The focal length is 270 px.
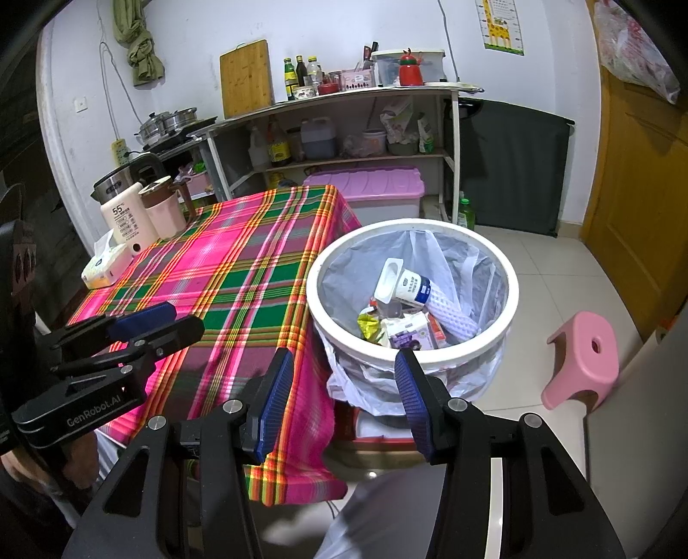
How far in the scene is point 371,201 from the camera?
0.957m

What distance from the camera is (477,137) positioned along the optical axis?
3.188 ft

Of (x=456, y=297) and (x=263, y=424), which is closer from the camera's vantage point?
(x=263, y=424)

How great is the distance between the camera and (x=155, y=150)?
93.7 cm

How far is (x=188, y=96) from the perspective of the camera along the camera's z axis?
1099 millimetres

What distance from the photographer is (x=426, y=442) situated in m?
0.069

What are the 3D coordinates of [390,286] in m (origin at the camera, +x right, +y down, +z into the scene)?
(0.068, -0.005, 0.366)

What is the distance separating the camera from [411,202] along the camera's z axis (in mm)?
933

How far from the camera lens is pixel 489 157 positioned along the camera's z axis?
3.305 feet

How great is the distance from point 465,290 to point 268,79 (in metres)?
1.403

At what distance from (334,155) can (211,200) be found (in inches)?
24.98

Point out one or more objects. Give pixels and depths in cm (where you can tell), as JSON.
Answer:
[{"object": "white cup", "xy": [404, 284], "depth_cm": 34.5}, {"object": "pink-lidded box", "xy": [370, 185], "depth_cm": 101.1}, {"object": "tissue pack", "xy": [105, 265]}, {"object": "pink mug", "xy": [165, 211], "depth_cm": 47.0}, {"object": "pink stool", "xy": [585, 357]}, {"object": "white foam sleeve", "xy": [452, 312], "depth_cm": 35.1}]

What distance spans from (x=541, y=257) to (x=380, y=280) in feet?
3.641

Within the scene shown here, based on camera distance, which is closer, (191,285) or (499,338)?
(499,338)

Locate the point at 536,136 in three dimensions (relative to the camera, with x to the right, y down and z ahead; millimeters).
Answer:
(924, -723, 841)

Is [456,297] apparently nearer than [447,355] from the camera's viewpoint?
No

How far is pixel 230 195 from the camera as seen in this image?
1099mm

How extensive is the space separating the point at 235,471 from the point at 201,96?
70.66 inches
